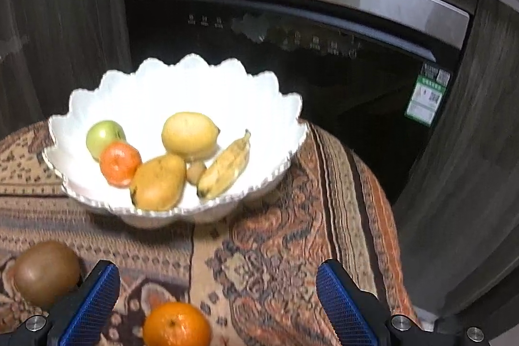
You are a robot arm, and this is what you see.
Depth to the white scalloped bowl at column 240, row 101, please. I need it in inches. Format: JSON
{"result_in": 14.6}
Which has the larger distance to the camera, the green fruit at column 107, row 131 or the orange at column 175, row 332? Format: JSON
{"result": "green fruit"}
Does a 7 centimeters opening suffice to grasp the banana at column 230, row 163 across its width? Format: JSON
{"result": true}
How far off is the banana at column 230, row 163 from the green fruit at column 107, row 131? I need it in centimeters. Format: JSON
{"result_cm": 14.3}
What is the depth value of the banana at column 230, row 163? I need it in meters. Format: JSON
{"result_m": 0.289}
